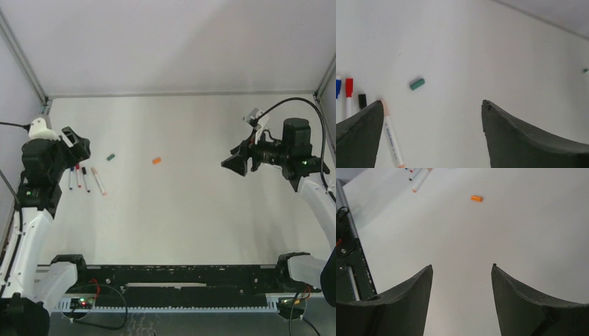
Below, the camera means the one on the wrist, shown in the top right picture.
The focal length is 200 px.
For alignment with the black-ended pen @ <362, 101>, the direction of travel is left.
Measured sideways from the fingers, the position of the orange-tipped pen @ <392, 141> is 71 millimeters left.
The left/right gap between the gripper fingers and the red-ended pen @ <348, 100> measures 145 millimeters left.
The side of the gripper that the green cap @ <417, 84> is on is the left.
